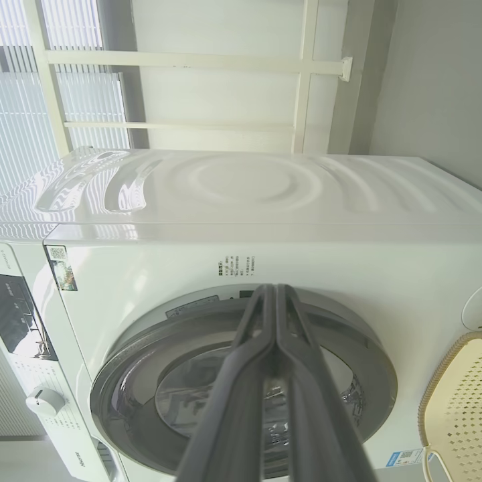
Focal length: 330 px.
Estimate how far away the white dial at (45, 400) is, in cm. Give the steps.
Real span ≈ 5.5 cm
Opposite edges: (33, 390), (58, 412)
Span in the image = √((58 - 33)² + (412 - 390)²) = 33 px
Depth = focal length · real span / span in the image = 330 · 5.5 / 33 = 55.0 cm
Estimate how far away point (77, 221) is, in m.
0.432
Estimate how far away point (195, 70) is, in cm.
118.0
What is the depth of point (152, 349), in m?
0.432
